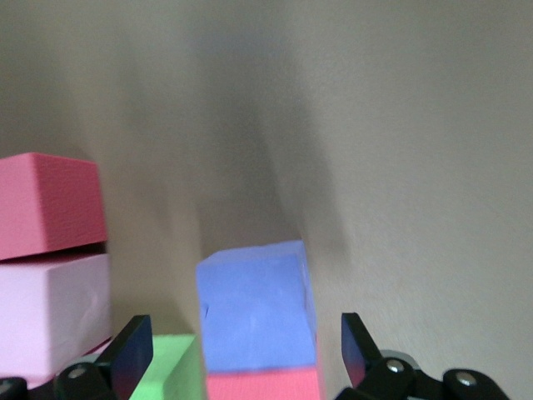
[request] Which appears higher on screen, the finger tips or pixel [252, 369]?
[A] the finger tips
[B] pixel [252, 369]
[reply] A
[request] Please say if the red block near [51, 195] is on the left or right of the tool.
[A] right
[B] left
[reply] B
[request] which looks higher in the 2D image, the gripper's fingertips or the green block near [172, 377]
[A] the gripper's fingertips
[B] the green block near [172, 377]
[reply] A
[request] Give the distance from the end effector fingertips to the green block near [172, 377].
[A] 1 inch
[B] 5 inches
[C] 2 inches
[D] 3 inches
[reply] D
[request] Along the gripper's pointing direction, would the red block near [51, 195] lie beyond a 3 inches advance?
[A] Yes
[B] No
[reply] B
